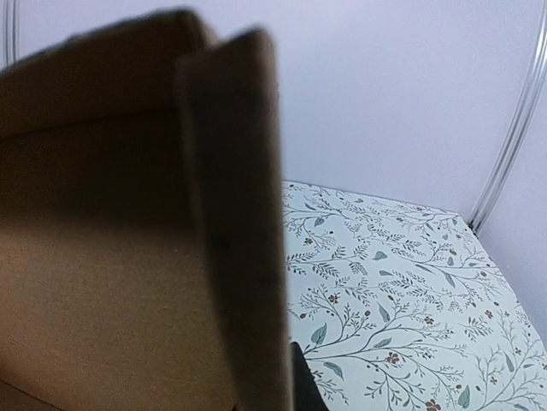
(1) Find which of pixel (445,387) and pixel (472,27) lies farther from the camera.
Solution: pixel (472,27)
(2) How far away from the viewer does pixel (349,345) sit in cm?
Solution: 29.1
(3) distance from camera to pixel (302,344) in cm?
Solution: 28.5
